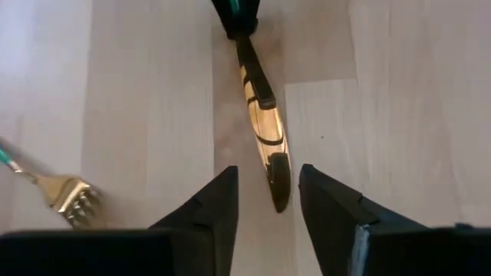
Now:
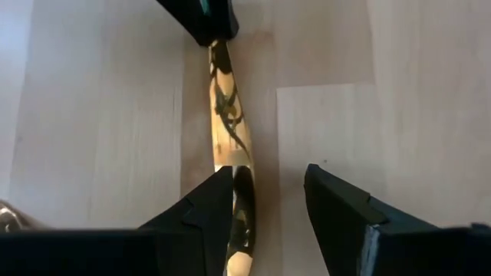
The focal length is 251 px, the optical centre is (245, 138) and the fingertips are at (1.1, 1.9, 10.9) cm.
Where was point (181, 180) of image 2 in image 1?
[214, 158]
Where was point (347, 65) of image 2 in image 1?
[336, 65]
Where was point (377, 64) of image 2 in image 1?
[358, 65]
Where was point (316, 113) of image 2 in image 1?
[315, 104]
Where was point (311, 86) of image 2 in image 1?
[311, 82]
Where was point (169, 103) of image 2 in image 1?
[204, 94]
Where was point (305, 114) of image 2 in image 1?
[307, 105]
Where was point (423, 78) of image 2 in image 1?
[392, 75]
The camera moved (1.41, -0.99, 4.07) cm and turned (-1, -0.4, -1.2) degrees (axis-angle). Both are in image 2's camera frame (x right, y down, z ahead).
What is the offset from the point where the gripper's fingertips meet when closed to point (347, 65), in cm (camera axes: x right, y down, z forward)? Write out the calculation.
Same point in image 1: (336, 65)
Lens distortion: small
Without the rotation = (336, 65) rotated by (1, 0.4, 1.2) degrees = (340, 62)
Parallax in x = 340 - 347 = -7 px, too small to triangulate
Depth by eye ≈ 12.2 cm
Right of the camera = (x - centre x) × depth / focal length = (347 - 245) × 12.2 / 251 = 5.0 cm
Down from the camera = (y - centre y) × depth / focal length = (65 - 138) × 12.2 / 251 = -3.5 cm
Offset = (right, down, depth) - fingertips = (5.0, -3.5, 12.2) - (1.1, 1.9, 10.9) = (3.9, -5.4, 1.3) cm
Between the fingers? no
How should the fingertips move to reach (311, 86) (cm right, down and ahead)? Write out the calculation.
Same point in image 1: (311, 82)
Lens distortion: small
Without the rotation = (311, 82) rotated by (1, 0.4, 1.2) degrees = (314, 79)
Parallax in y = 79 - 86 = -7 px, too small to triangulate
Depth by eye ≈ 12.2 cm
Right of the camera = (x - centre x) × depth / focal length = (311 - 245) × 12.2 / 251 = 3.2 cm
Down from the camera = (y - centre y) × depth / focal length = (86 - 138) × 12.2 / 251 = -2.5 cm
Offset = (right, down, depth) - fingertips = (3.2, -2.5, 12.2) - (1.1, 1.9, 10.9) = (2.1, -4.4, 1.3) cm
Between the fingers? no
